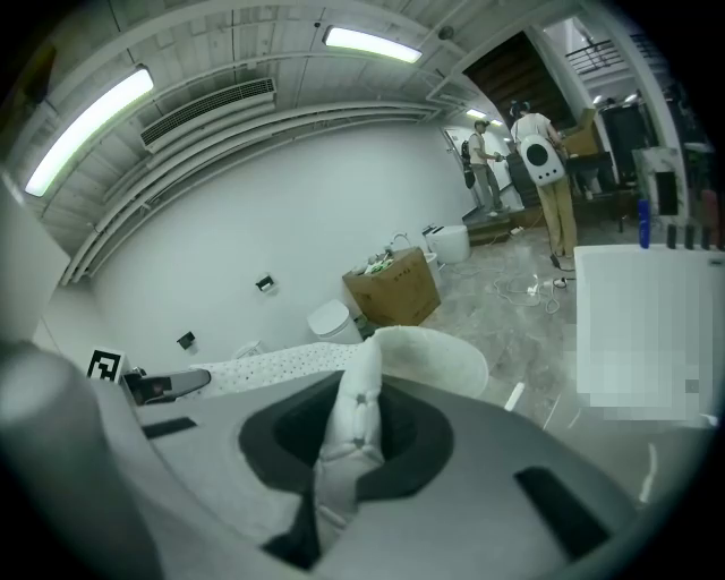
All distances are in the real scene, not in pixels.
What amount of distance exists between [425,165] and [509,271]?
2.393 metres

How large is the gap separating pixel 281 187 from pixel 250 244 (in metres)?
0.751

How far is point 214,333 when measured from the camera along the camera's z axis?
153.9 cm

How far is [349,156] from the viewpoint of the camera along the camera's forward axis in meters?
2.023

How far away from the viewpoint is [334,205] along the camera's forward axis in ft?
6.525

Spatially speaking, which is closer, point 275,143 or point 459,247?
point 275,143

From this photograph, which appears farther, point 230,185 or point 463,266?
point 463,266

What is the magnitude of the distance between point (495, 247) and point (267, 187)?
310.3cm

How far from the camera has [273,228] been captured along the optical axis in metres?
1.735

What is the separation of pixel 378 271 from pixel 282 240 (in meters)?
1.132

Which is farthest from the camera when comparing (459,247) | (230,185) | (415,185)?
(415,185)

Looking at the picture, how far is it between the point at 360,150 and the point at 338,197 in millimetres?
929

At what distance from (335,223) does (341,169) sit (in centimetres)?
79.1

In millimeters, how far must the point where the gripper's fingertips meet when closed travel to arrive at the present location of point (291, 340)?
1984

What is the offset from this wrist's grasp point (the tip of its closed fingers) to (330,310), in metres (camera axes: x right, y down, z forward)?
(-0.230, 0.155, 1.587)

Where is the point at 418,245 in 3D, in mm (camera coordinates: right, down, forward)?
(1010, -702, 2527)

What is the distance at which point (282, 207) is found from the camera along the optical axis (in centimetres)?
175.4

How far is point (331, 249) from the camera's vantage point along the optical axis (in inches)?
78.91

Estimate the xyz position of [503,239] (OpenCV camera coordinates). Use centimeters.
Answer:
(226.2, -76.6, 204.5)

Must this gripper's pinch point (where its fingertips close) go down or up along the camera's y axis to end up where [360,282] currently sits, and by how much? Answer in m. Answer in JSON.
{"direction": "up", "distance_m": 0.127}

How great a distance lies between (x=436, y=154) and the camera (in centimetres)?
272.9

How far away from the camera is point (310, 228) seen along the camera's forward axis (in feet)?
6.223

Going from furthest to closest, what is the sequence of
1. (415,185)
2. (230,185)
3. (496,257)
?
(415,185) → (496,257) → (230,185)

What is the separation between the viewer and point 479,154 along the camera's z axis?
2035 mm

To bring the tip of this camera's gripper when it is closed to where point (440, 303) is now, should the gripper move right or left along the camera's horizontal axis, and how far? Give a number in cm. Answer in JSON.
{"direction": "right", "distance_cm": 90.0}

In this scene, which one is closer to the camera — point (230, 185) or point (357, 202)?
point (230, 185)

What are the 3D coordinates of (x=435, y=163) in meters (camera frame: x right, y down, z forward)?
(1.596, -2.473, 2.707)
